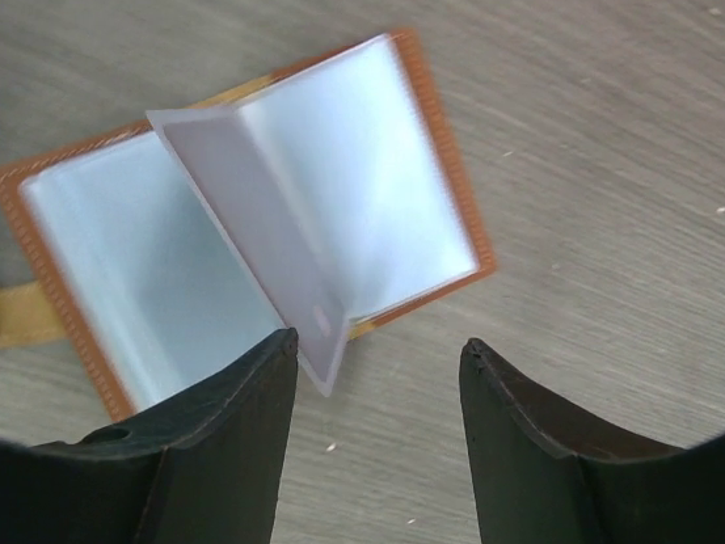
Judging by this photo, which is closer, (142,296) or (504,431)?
(504,431)

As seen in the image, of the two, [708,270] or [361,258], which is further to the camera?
[708,270]

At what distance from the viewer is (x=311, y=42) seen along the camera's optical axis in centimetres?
19.8

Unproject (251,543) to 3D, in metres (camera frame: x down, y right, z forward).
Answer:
(0.054, -0.022, 0.101)

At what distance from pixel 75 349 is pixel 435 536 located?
16.3cm

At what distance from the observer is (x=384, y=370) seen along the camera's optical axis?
0.21 m

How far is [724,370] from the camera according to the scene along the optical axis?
0.782 ft

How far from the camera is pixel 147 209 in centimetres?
18.6

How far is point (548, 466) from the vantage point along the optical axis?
68 millimetres

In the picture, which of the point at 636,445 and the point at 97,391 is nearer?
the point at 636,445

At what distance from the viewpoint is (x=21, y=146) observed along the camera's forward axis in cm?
18.3

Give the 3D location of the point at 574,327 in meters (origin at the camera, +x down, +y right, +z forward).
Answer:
(0.024, 0.095, 0.223)

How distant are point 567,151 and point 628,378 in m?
0.11

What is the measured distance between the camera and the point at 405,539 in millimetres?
215

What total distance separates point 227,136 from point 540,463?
151 millimetres

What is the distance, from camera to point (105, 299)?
186mm

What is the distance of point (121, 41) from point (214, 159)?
62mm

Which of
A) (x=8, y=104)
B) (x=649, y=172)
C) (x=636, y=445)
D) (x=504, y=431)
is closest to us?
(x=636, y=445)

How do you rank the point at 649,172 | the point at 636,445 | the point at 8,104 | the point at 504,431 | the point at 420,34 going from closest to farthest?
1. the point at 636,445
2. the point at 504,431
3. the point at 8,104
4. the point at 420,34
5. the point at 649,172

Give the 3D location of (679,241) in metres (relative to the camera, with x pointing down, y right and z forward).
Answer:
(-0.014, 0.147, 0.231)

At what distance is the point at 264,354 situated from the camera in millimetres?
126

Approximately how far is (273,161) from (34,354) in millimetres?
110

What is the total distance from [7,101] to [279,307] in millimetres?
119
